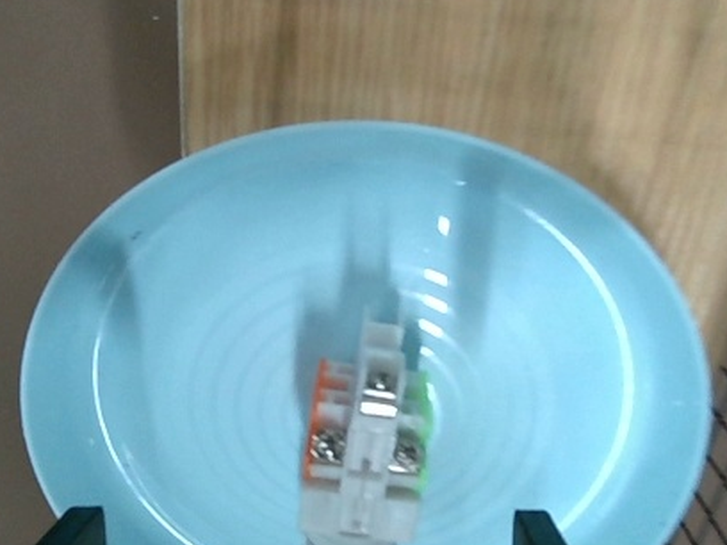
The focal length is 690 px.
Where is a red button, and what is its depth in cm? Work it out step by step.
Position in the image: (360, 462)
Endpoints: (303, 456), (425, 470)
Apparent span = √((425 - 303)² + (470 - 456)²) = 123 px
True span ≈ 3.3 cm
Depth = focal length · true span / apparent span = 690 · 3.3 / 123 = 18.5 cm
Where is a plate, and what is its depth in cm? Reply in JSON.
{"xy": [168, 333], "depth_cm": 19.4}
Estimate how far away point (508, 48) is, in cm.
16.6
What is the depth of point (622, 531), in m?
0.21
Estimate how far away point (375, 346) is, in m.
0.18
